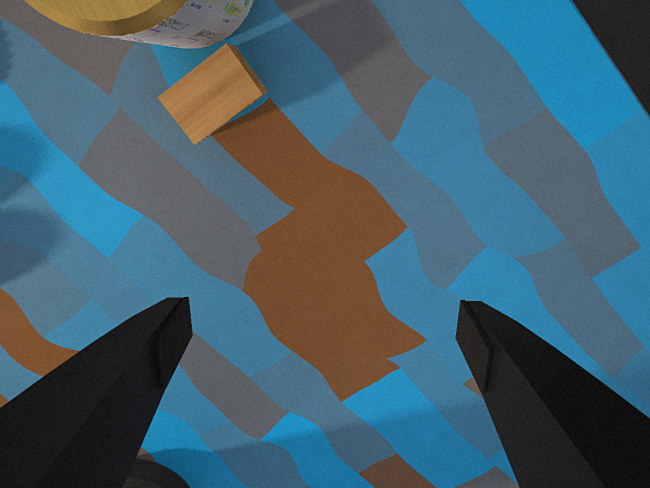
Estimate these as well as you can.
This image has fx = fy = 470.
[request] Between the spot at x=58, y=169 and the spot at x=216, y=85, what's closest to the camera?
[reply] spot at x=216, y=85
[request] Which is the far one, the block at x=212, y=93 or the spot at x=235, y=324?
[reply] spot at x=235, y=324
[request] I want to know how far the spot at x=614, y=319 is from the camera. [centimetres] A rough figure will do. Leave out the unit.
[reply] 31
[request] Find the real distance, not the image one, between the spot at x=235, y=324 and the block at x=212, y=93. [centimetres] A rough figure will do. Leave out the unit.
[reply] 15
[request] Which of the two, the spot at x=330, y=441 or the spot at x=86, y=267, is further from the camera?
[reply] spot at x=330, y=441
